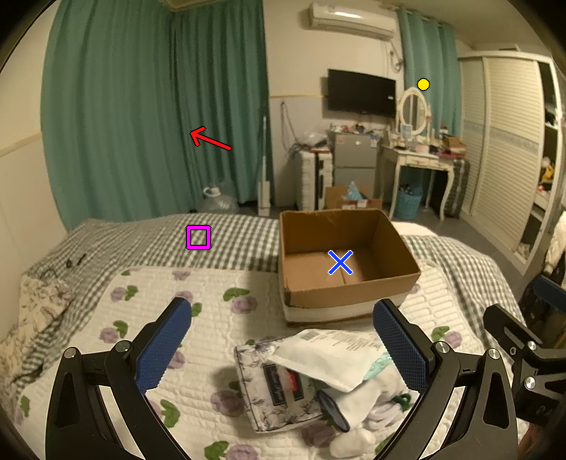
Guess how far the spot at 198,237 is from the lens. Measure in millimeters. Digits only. 530
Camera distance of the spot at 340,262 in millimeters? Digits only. 450
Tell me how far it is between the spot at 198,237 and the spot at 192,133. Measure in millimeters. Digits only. 1830
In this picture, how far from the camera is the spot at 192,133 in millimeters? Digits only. 1881
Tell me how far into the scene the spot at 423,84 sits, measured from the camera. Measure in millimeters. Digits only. 1501
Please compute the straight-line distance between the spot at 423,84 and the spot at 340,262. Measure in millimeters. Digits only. 2416
